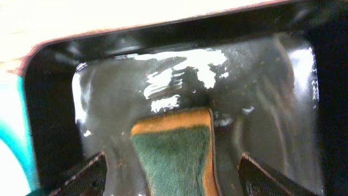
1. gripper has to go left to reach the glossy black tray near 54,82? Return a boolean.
true
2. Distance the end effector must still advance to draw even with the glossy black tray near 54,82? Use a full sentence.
The forward distance from the fingertips along the tool axis to the glossy black tray near 54,82 is 4.4 cm.
